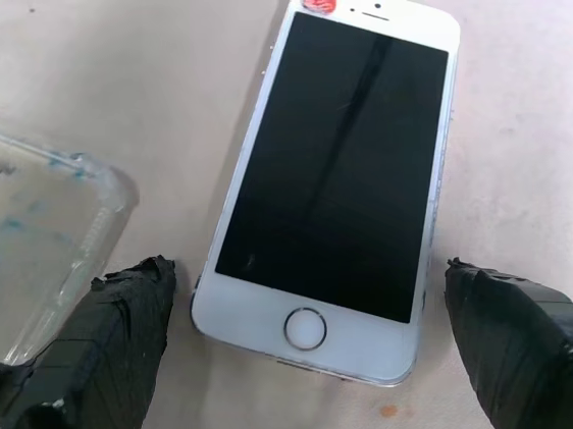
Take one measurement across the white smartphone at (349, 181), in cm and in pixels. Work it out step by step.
Actual size ≈ 5.2 cm
Edge pixels: (239, 153), (437, 205)
Apparent size = √((437 − 239)² + (205 − 153)²) = 205 px
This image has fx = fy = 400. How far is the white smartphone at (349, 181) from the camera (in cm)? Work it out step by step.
Distance from the camera = focal length × actual size ÷ apparent size = 400 × 5.2 ÷ 205 = 10.1 cm
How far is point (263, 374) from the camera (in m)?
0.094
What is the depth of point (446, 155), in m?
0.114
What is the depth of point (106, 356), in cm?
6.2
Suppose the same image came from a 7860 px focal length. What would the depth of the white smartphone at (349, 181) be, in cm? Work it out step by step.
Distance from the camera = focal length × actual size ÷ apparent size = 7860 × 5.2 ÷ 205 = 199.4 cm
